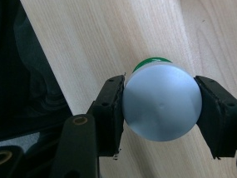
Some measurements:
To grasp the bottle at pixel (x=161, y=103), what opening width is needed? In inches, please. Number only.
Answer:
1.5
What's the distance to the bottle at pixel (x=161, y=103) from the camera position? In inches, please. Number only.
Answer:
3.3
